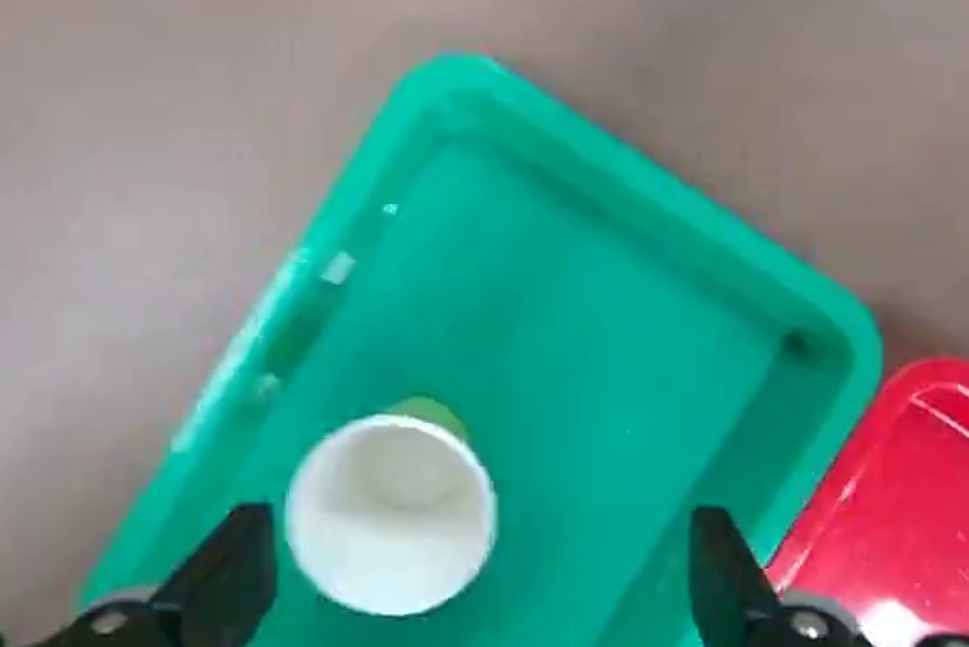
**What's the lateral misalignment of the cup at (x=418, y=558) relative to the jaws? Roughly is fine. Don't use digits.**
Left: three centimetres

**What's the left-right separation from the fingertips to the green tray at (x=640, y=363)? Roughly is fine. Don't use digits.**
Right: six centimetres

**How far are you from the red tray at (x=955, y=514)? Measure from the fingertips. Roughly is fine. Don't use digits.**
Thirty-two centimetres

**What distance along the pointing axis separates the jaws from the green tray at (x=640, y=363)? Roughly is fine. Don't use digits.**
Twenty centimetres

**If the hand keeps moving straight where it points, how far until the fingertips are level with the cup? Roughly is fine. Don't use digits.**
Ten centimetres

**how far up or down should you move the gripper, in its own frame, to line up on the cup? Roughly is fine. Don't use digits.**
Down: six centimetres

